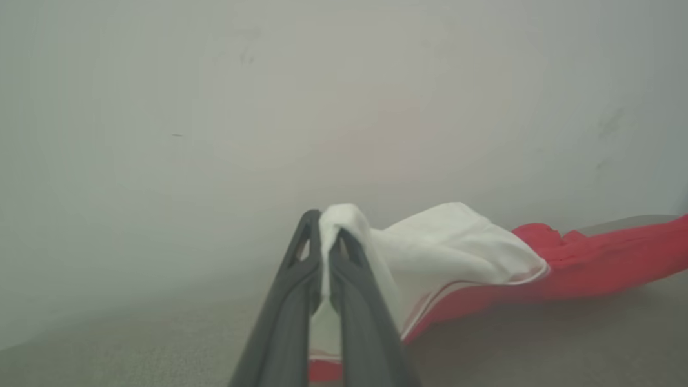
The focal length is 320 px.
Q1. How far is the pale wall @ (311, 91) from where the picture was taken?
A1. Roughly 45.5cm.

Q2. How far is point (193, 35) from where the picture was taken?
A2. Roughly 39.6cm.

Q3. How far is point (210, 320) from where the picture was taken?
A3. Roughly 33.7cm.

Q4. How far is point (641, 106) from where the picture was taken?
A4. Roughly 61.0cm.

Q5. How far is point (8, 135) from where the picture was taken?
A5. Roughly 38.4cm.

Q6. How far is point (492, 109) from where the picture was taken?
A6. Roughly 53.6cm.

